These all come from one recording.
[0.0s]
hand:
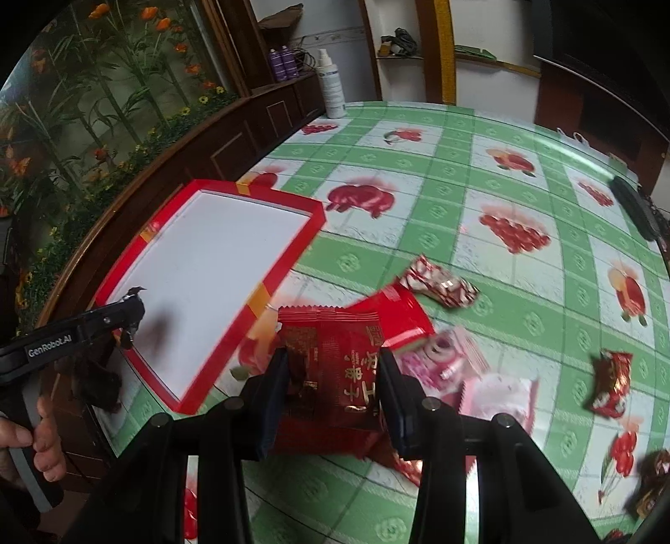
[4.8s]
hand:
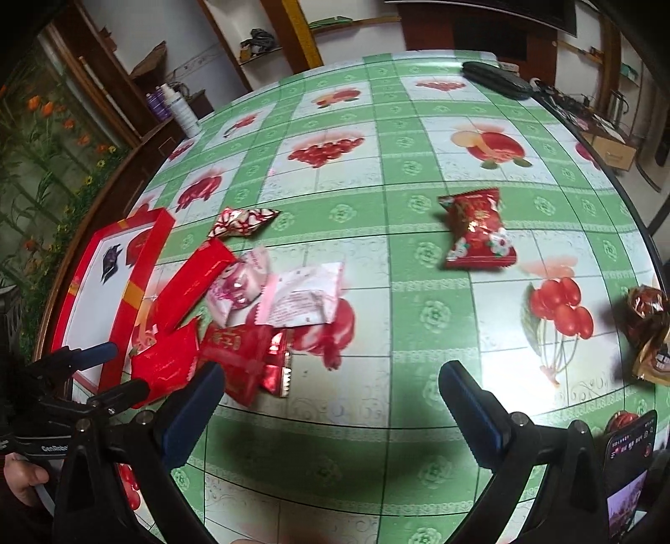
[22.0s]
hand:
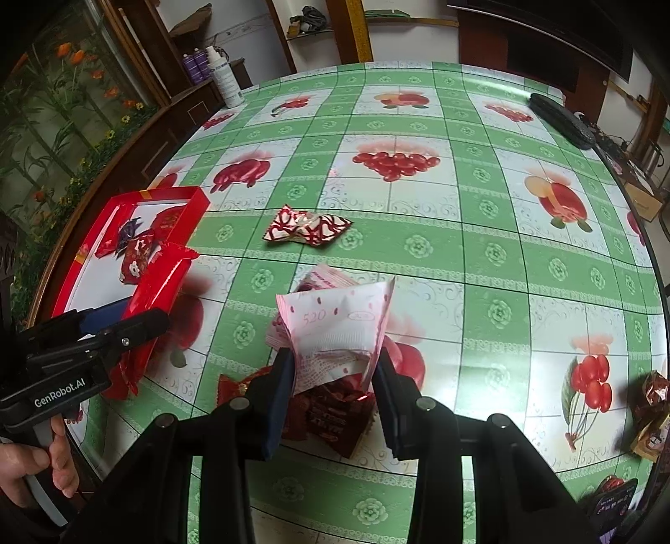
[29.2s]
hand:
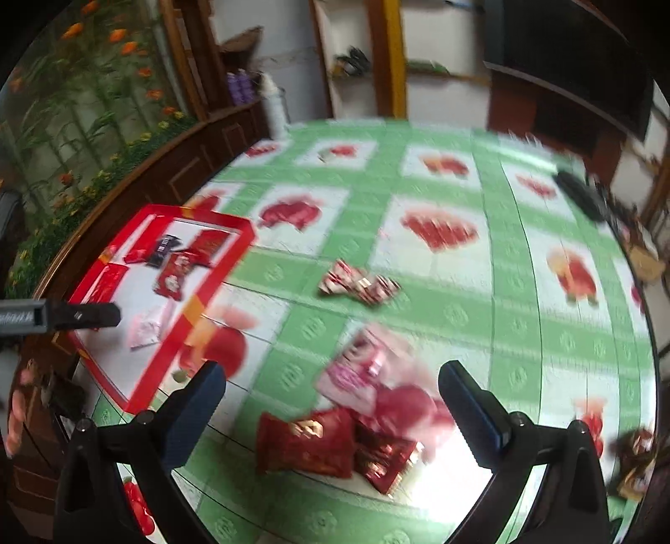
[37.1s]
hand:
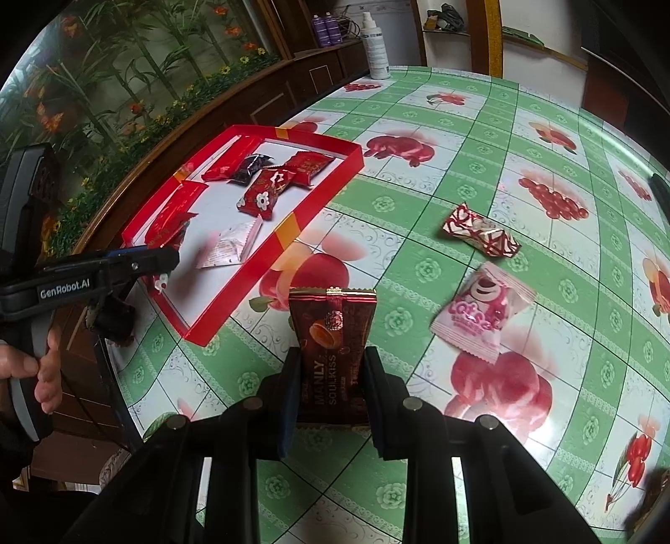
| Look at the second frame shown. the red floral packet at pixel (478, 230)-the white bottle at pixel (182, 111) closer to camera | The red floral packet |
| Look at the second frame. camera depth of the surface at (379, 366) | 6 in |
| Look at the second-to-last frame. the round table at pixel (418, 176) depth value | 14 in |
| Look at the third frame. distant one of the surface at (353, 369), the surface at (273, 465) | The surface at (273, 465) |
